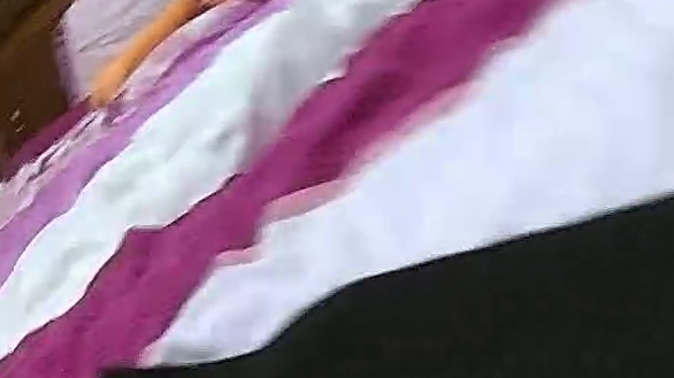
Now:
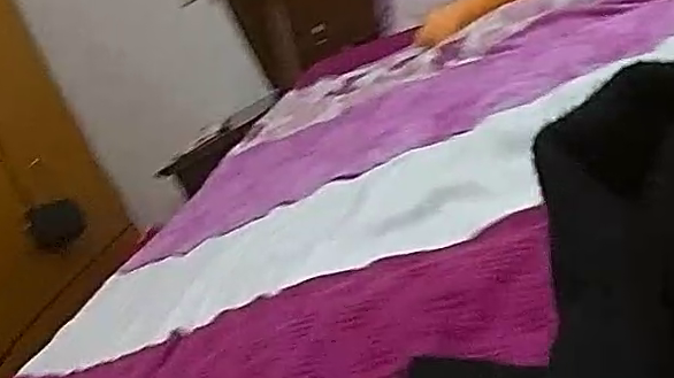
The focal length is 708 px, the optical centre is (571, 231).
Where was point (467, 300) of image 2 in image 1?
[57, 358]
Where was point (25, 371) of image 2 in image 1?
out of view
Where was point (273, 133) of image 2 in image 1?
out of view
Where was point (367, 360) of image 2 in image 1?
out of view
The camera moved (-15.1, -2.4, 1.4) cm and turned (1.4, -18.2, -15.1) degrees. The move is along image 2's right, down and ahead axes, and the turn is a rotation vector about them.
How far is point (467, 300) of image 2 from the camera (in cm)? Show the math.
Match in image 1: (57, 358)
Lens distortion: too large to triangulate
Estimated depth ≈ 43.8 cm
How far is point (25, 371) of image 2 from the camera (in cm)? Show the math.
Match in image 1: out of view, so can't triangulate
Estimated depth ≈ 84.7 cm
